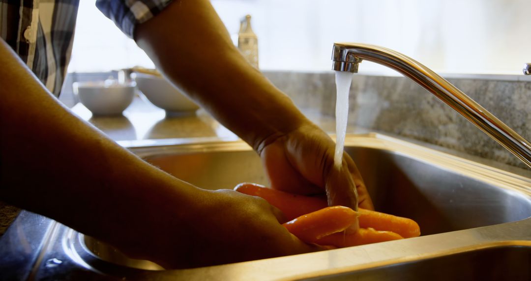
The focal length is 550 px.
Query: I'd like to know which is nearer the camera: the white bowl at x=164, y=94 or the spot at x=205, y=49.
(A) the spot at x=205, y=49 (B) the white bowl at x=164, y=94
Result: (A)
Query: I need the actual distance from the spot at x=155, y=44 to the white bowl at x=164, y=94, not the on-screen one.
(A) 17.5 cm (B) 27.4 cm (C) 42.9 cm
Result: (C)
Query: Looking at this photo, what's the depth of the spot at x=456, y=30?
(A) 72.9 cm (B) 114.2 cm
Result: (A)
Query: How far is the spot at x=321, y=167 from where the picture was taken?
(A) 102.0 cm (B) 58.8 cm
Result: (B)
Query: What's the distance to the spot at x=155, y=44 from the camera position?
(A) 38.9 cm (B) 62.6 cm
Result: (B)
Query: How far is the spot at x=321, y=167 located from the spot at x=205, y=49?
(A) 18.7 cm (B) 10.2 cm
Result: (A)
